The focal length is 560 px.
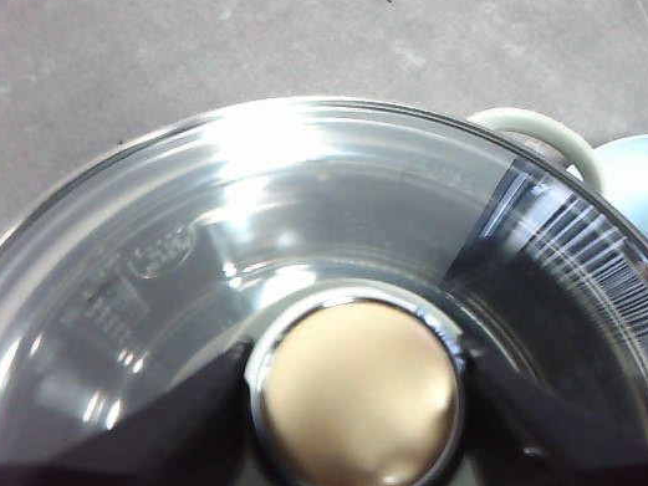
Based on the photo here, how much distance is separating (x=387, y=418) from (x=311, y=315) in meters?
0.02

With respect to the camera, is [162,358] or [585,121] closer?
[162,358]

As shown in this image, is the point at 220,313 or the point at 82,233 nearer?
the point at 82,233

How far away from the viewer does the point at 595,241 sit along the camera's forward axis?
7.63 inches

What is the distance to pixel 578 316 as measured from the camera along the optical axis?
0.20m

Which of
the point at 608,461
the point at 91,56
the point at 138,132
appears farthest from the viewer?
the point at 91,56

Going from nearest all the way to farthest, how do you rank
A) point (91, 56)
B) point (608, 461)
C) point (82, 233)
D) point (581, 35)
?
1. point (608, 461)
2. point (82, 233)
3. point (91, 56)
4. point (581, 35)

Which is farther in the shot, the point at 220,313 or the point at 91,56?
the point at 91,56

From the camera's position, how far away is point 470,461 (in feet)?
0.36

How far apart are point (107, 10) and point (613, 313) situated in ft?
1.29

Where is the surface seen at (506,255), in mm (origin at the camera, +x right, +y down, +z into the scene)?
(68, 5, 208)

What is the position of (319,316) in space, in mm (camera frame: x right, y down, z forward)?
(-1, 14, 107)

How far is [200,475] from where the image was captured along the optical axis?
3.92 inches

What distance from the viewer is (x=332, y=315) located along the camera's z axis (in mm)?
107

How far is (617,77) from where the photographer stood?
40.8 cm

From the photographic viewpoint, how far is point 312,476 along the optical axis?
9.7cm

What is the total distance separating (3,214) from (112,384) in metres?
0.20

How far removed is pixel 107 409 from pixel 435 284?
4.98 inches

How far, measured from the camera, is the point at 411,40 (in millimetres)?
418

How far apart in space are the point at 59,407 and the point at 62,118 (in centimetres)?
24.6

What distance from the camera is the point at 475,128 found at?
20.2 centimetres

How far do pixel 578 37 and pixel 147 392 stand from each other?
1.305 feet

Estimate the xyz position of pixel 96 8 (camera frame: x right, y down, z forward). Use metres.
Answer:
(-0.164, -0.170, 0.419)
